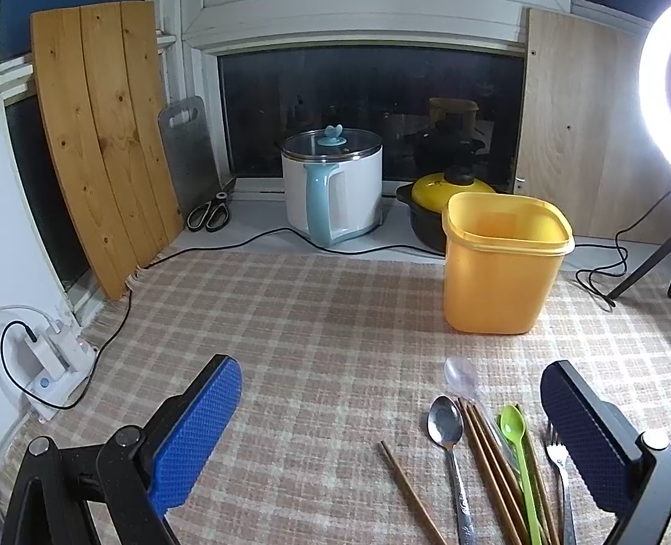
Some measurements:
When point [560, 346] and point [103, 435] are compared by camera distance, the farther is point [560, 346].
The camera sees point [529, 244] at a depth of 32.2 centimeters.
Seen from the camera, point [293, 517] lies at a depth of 26.2 centimeters.
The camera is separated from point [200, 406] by 8.8 centimeters.
